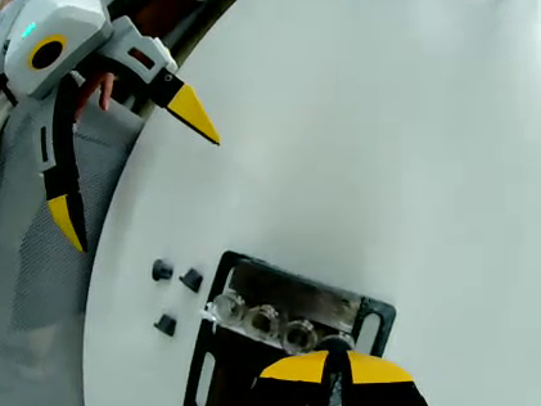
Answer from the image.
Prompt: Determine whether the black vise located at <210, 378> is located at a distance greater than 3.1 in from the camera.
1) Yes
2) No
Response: 1

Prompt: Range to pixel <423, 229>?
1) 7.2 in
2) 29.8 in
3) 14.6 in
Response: 1

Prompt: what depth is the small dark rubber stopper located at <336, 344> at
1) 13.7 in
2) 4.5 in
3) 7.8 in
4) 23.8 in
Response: 2

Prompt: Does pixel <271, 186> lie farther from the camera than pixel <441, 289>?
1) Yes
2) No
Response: 1

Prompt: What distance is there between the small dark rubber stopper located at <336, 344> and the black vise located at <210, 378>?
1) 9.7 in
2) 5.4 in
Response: 2

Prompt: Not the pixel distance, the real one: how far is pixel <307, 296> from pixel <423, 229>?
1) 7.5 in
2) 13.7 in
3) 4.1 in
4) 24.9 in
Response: 3

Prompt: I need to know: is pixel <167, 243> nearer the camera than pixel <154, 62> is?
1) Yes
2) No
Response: 2

